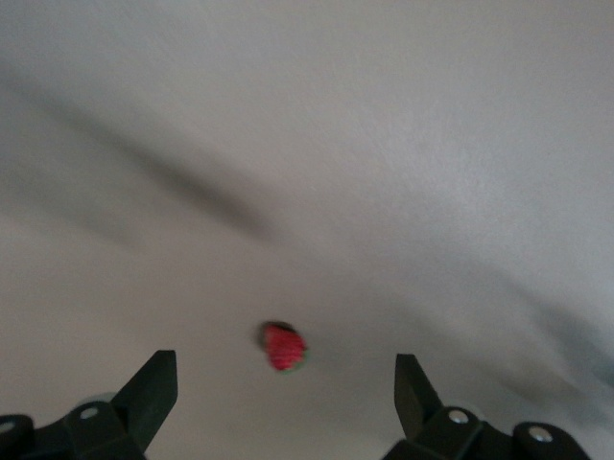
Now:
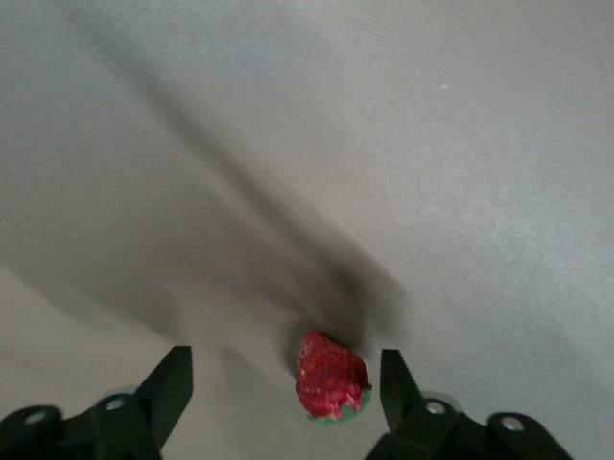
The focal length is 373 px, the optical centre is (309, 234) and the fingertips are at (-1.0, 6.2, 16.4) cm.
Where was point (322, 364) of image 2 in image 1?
[280, 344]
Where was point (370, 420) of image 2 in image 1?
[315, 367]
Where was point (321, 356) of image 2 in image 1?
[276, 338]
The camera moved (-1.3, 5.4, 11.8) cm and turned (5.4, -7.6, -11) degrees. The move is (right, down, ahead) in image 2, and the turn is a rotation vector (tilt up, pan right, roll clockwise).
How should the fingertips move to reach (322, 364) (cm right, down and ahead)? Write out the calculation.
Same point in image 1: (280, 344)
Lens distortion: small, but the parallax is too slight for a reliable depth
Estimated depth ≈ 14.5 cm
Right of the camera = (x - centre x) · depth / focal length = (322 - 309) · 14.5 / 373 = 0.5 cm
Down from the camera = (y - centre y) · depth / focal length = (364 - 234) · 14.5 / 373 = 5.1 cm
From the fingertips = (right, down, depth) - fingertips = (0.5, 5.1, 14.5) - (-1.0, 6.2, 16.4) = (1.5, -1.1, -1.9) cm
Would the fingertips close on that exact spot? maybe
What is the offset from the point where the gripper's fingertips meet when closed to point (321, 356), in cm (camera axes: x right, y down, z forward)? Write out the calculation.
Same point in image 1: (276, 338)
Lens distortion: small, but the parallax is too slight for a reliable depth
Estimated depth ≈ 14.8 cm
Right of the camera = (x - centre x) · depth / focal length = (321 - 309) · 14.8 / 373 = 0.5 cm
Down from the camera = (y - centre y) · depth / focal length = (356 - 234) · 14.8 / 373 = 4.8 cm
From the fingertips = (right, down, depth) - fingertips = (0.5, 4.8, 14.8) - (-1.0, 6.2, 16.4) = (1.5, -1.4, -1.6) cm
Would the fingertips close on that exact spot? maybe
